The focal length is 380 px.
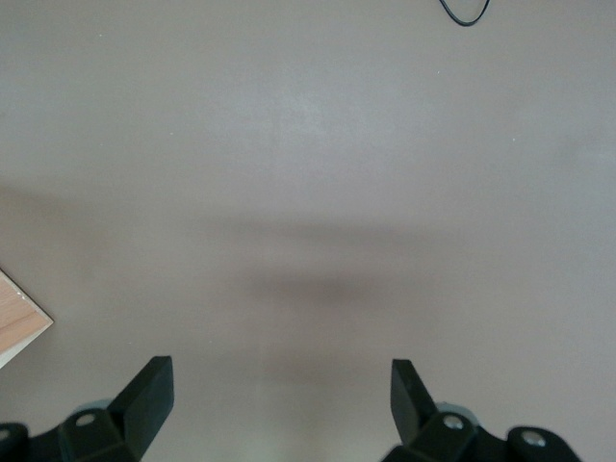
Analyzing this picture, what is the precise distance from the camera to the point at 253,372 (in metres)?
0.62

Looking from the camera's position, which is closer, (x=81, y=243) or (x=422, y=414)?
(x=422, y=414)

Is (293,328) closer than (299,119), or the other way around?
(299,119)

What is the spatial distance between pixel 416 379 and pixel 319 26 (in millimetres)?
515

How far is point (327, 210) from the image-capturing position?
0.57 m

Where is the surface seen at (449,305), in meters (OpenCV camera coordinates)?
(0.212, 0.122, 0.601)

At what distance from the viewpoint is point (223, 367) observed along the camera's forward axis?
0.62 m

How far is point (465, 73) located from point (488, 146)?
108mm

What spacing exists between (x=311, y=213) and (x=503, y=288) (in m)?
0.32

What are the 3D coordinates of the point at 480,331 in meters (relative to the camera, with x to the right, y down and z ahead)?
(0.265, 0.164, 0.609)

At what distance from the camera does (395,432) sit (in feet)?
2.38

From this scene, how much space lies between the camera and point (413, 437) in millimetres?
105

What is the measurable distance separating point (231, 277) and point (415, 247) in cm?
28.6

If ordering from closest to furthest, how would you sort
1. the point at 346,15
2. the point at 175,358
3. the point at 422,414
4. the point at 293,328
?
the point at 422,414, the point at 346,15, the point at 293,328, the point at 175,358

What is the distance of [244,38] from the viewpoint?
0.53 meters

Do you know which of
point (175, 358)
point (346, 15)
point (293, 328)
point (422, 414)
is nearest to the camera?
point (422, 414)

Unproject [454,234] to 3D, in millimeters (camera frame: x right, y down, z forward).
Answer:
(213, 9, 579)

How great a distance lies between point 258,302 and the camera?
59.7 cm

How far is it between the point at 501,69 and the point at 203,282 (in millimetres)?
533

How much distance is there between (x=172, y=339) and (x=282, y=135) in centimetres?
36.2

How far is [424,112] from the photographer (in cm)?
54.3

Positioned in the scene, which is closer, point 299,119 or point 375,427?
point 299,119

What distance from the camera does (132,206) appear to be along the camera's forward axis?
0.56 m
